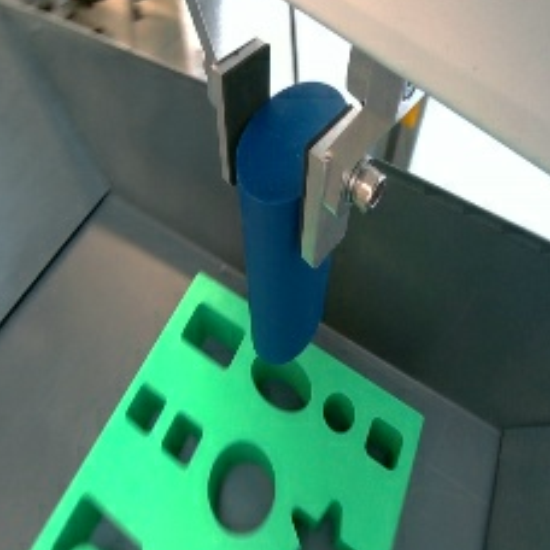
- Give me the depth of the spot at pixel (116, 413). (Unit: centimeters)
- About 31.4 cm.
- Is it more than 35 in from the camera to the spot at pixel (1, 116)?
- No.
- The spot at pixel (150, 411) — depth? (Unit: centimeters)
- Maybe 34.8 cm.
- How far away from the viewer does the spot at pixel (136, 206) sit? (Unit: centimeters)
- 47.6 cm, roughly.
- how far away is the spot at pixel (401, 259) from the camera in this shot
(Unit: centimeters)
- Estimated at 33.7 cm.
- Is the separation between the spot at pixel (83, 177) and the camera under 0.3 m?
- No.
